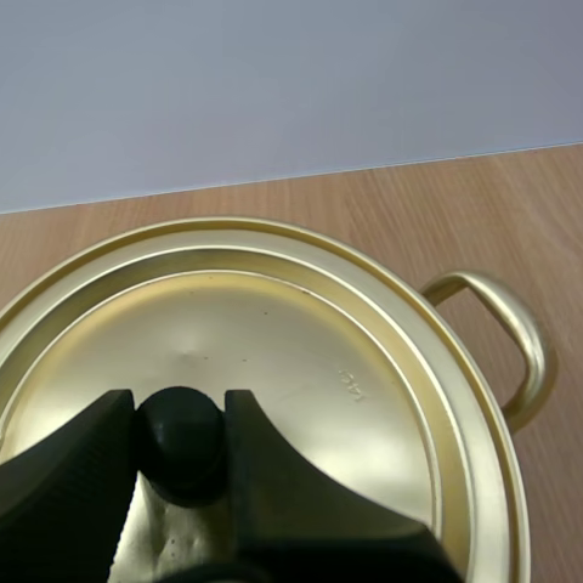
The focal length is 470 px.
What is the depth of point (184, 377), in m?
0.16
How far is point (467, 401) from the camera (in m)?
0.13
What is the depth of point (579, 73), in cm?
25.1
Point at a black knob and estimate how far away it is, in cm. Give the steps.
Position in the image: (182, 435)
Edges: (179, 386), (183, 505)
Apparent size = √((183 − 179)² + (505 − 386)²) = 119 px
Real size ≈ 2.8 cm
Depth = focal length × real size ÷ apparent size = 470 × 2.8 ÷ 119 = 11.1 cm
